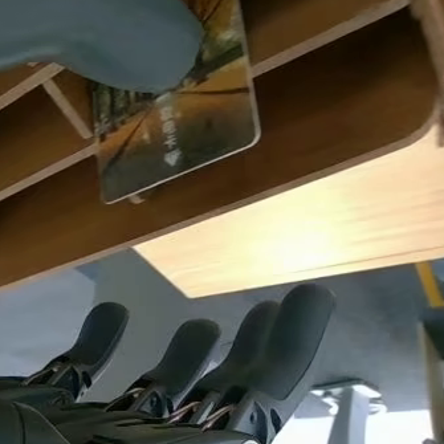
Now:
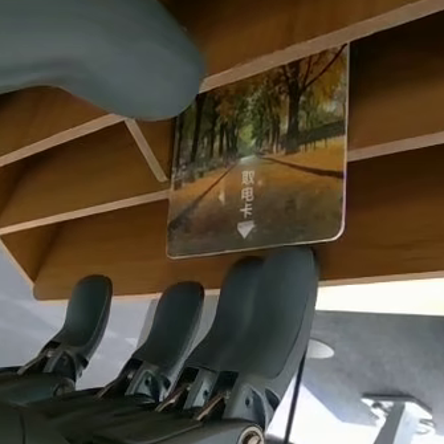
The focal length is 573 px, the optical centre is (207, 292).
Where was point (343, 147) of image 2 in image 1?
[246, 66]
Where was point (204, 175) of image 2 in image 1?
[126, 122]
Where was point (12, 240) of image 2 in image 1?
out of view
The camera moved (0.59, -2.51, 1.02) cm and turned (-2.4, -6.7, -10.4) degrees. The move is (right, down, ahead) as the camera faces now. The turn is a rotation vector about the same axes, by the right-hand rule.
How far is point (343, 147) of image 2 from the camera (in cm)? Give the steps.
Match in image 1: (246, 66)
Lens distortion: small
Corrected for the turn = (246, 66) rotated by (2.4, 6.7, 10.4) degrees = (359, 51)
Shift in y = 51 − 147 = -96 px
Pixels from centre = 51 − 292 = -241 px
Depth = (focal length × move down − pixels from centre × move ahead) ÷ shift = (573 × (-2.51) − (-241) × 1.02) ÷ (-96) = (-1438.23 − (-245.82)) ÷ (-96) = -1192.41 ÷ (-96) = 12.4 cm
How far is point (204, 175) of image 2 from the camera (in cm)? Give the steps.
Match in image 1: (126, 122)
Lens distortion: small
Corrected for the turn = (126, 122) rotated by (2.4, 6.7, 10.4) degrees = (227, 91)
Shift in y = 91 − 175 = -84 px
Pixels from centre = 91 − 292 = -201 px
Depth = (focal length × move down − pixels from centre × move ahead) ÷ shift = (573 × (-2.51) − (-201) × 1.02) ÷ (-84) = (-1438.23 − (-205.02)) ÷ (-84) = -1233.21 ÷ (-84) = 14.7 cm
